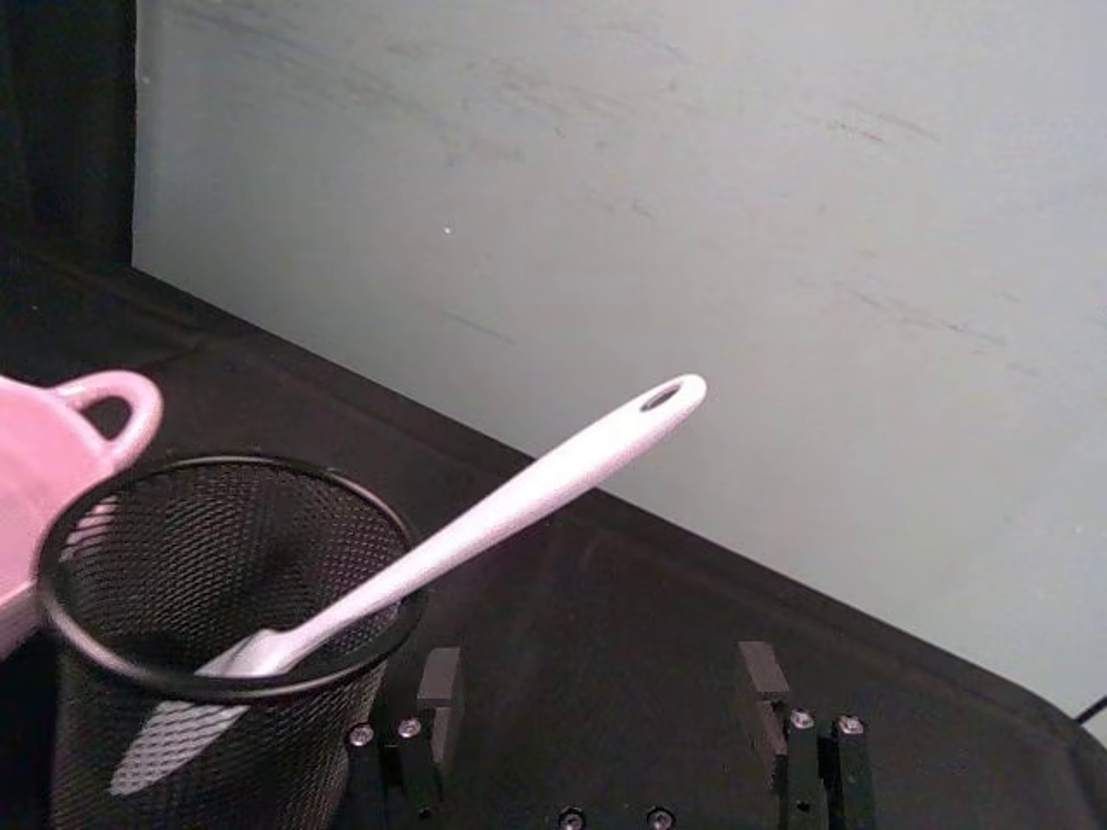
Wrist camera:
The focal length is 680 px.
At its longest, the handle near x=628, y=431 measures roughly 124 millimetres.
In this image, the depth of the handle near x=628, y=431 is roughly 154 millimetres.
